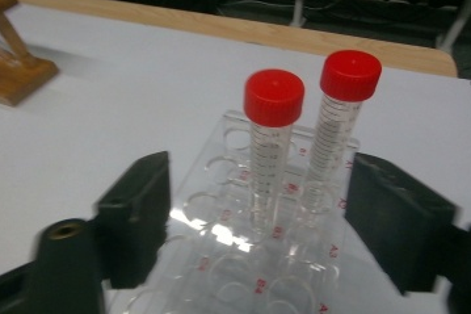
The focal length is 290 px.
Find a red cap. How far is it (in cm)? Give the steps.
Location: (274, 87)
Endpoints: (244, 98), (302, 98)
Size in the image = 302 - 244 = 58 px
Real size ≈ 1.9 cm
Depth = focal length * real size / size in the image = 290 * 1.9 / 58 = 9.5 cm
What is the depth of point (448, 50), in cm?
135.2
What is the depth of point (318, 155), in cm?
14.3
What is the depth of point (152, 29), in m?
0.395
